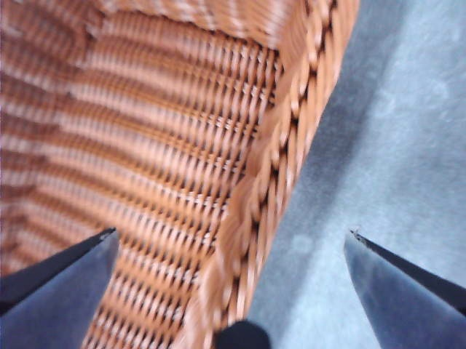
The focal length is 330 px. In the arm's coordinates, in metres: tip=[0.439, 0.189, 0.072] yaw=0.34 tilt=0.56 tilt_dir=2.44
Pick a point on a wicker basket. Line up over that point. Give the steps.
Wicker basket: at (161, 118)
Where the gripper would land: (238, 236)
Gap right in the image ≈ -0.066 m
Gap up in the image ≈ 0.067 m
Image right, in the arm's axes = (cos(yaw), sin(yaw)) = (cos(0.34), sin(0.34)) = (0.943, 0.333)
Image up, in the arm's axes = (-sin(yaw), cos(yaw)) = (-0.333, 0.943)
Move = gap right · image right + gap up · image up = -0.066 · (0.943, 0.333) + 0.067 · (-0.333, 0.943) = (-0.085, 0.041) m
Target = tip + move = (0.439, 0.189) + (-0.085, 0.041) = (0.354, 0.230) m
Length of the move = √((-0.085)² + 0.041²) = 0.094 m
Lined up already (within 0.02 m)? 0.094 ≥ 0.02, so no
